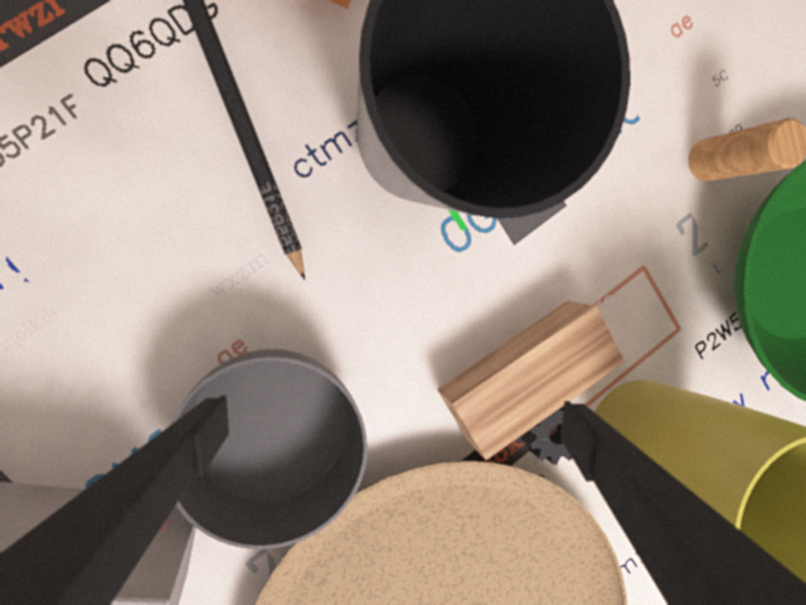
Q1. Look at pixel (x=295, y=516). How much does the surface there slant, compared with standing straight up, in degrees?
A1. 5

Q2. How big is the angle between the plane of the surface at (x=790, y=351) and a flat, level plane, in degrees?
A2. 36

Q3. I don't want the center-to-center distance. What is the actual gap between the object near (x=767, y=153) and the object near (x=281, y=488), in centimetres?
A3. 20.9

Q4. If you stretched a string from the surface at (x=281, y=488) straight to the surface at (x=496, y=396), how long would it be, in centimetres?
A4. 10.8

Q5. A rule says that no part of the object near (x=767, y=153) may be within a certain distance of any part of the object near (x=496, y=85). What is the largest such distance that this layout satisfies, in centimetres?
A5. 10.7

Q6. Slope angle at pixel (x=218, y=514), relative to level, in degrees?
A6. 86

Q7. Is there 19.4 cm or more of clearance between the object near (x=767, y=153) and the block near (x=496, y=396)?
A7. no

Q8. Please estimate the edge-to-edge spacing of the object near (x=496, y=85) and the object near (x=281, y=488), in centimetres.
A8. 7.6

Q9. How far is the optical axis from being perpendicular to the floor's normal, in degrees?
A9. 76

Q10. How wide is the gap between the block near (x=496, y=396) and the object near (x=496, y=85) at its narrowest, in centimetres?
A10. 7.3

